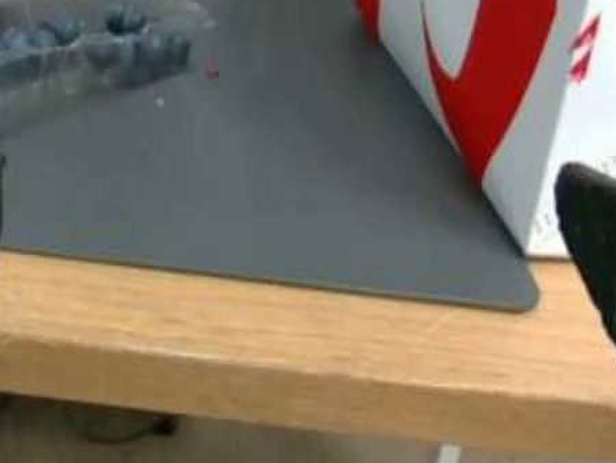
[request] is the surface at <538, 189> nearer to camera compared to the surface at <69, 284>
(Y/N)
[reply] N.
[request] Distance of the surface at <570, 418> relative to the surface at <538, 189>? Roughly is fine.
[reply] Around 8 centimeters.
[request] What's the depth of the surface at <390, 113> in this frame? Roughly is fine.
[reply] Around 42 centimeters.
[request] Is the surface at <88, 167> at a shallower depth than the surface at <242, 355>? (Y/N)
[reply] N.
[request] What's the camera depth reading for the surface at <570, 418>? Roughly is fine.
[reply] Around 26 centimeters.
